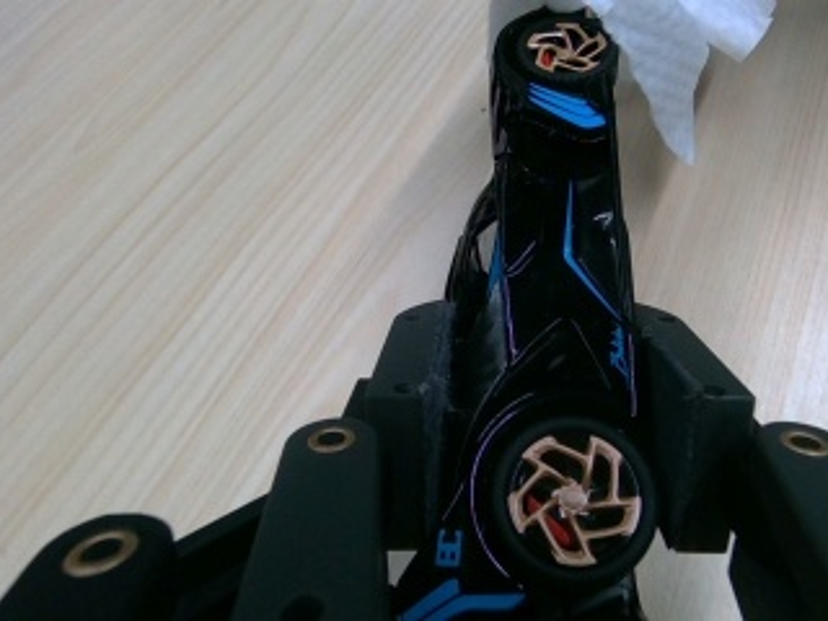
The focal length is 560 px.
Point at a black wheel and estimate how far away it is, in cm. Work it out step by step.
Location: (565, 498)
Endpoints: (551, 417), (579, 588)
Span in pixels = sqrt((579 - 551)^2 + (588 - 417)^2) = 173 px
Actual span ≈ 2.0 cm
Depth = focal length * actual span / span in pixels = 560 * 2.0 / 173 = 6.5 cm
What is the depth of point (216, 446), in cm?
15.5
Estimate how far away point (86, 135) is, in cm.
23.4
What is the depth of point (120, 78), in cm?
25.2
